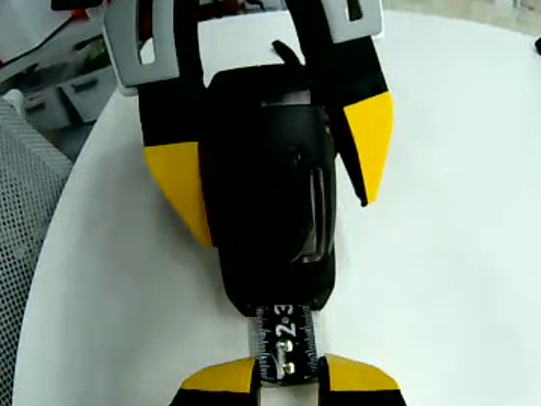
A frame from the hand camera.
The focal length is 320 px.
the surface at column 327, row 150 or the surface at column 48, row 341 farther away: the surface at column 48, row 341
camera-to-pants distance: not in the image
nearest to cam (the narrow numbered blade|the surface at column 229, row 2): the narrow numbered blade
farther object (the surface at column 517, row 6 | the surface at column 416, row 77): the surface at column 517, row 6
